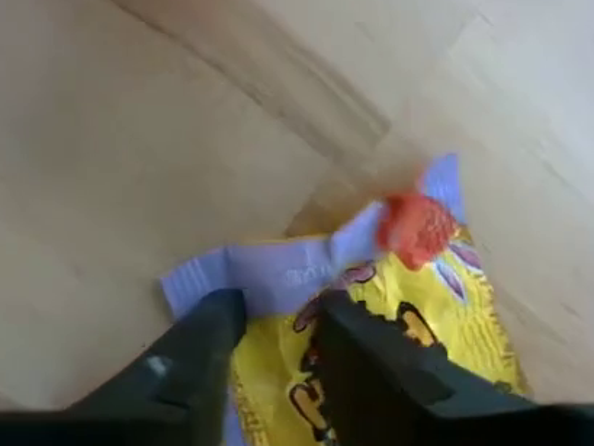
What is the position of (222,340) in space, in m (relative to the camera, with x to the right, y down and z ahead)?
(-0.013, 0.021, 0.082)

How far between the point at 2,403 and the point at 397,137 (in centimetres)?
9.7

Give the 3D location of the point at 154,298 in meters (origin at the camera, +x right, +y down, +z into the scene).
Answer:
(-0.029, 0.015, 0.092)

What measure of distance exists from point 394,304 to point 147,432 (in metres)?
0.07

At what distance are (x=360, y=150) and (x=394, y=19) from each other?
0.03m

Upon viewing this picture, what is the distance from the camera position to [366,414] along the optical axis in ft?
0.24

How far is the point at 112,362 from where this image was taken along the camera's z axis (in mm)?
92

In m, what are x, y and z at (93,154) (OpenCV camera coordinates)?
(-0.038, -0.013, 0.084)

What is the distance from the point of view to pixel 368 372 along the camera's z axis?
0.243ft

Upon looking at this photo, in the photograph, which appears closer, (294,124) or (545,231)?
(294,124)

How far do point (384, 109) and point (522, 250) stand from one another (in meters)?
0.05

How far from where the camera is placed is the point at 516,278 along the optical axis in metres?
0.12

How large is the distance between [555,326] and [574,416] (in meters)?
0.10

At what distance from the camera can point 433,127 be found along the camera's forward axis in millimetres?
104

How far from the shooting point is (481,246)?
114mm

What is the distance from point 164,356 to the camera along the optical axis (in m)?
0.07

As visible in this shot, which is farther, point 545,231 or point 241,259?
point 545,231

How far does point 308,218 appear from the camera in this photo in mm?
99

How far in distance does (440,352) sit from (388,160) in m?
0.04

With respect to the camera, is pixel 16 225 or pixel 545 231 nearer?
pixel 16 225

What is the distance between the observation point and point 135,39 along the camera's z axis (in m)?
0.08
